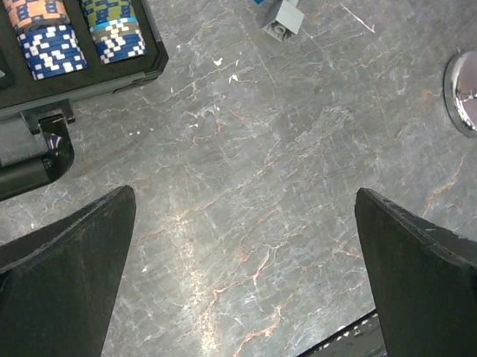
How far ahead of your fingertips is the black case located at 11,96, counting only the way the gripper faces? 0.124 metres forward.
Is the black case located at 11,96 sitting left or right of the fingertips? Left.
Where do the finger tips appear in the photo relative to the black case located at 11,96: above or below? Below.
